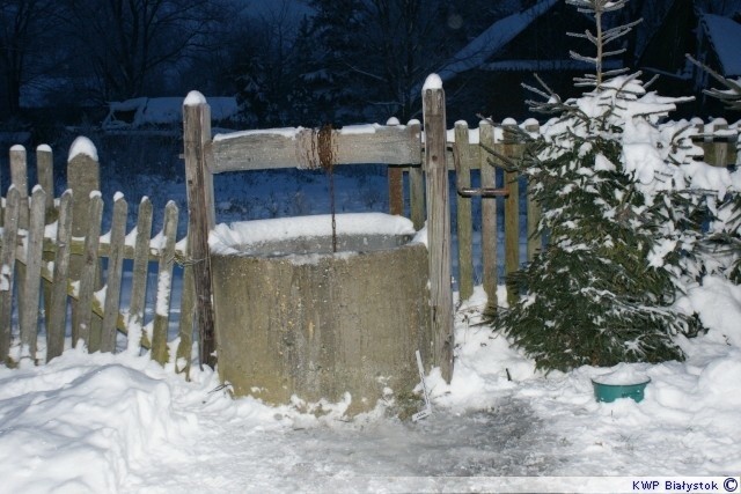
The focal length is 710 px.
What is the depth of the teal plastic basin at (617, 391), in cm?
419.1
